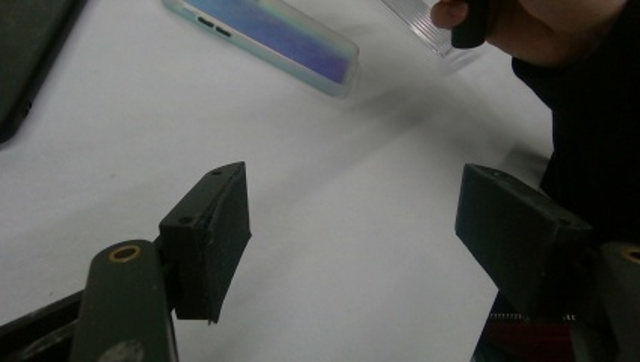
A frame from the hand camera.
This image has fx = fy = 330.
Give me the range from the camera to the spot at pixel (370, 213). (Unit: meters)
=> 0.205 m
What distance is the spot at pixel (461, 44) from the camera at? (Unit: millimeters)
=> 242 mm
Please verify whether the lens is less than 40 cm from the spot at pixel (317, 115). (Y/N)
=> Y
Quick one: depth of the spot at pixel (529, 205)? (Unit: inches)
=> 3.0 in
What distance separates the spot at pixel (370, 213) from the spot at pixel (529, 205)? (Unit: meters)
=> 0.130 m
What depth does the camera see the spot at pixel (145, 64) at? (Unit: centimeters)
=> 19.2 cm
